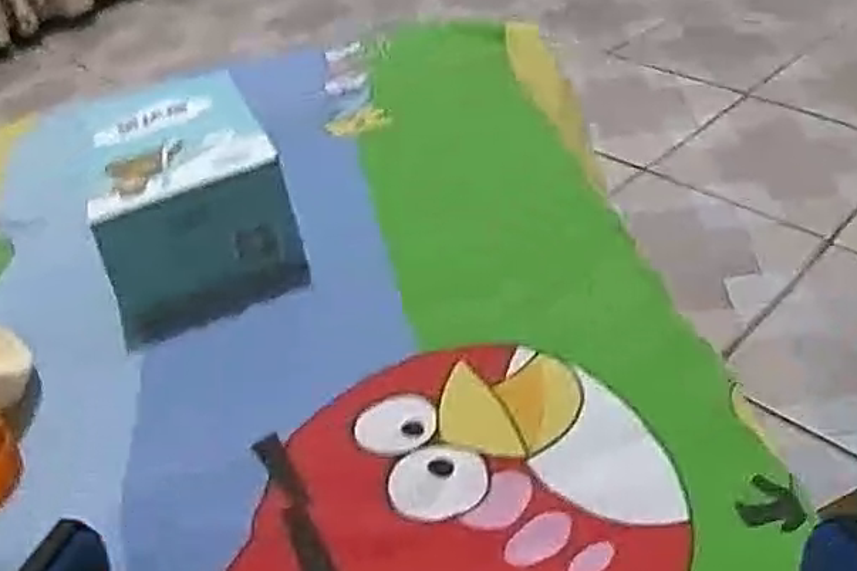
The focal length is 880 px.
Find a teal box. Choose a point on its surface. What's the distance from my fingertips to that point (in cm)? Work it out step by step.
Where the fingertips would meet: pixel (458, 510), depth: about 12.9 cm
Teal box: pixel (191, 218), depth: about 29.0 cm
Forward = object depth - fingertip depth = 29.0 - 12.9 = 16.1 cm
Right of the fingertips: about -9.0 cm
Down from the fingertips: about -5.4 cm
Total distance = sqrt(forward^2 + right^2 + down^2) = sqrt(16.1^2 + (-9.0)^2 + (-5.4)^2) = 19.2 cm
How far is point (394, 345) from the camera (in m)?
0.27
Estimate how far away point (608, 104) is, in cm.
141.7
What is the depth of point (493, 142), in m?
0.37
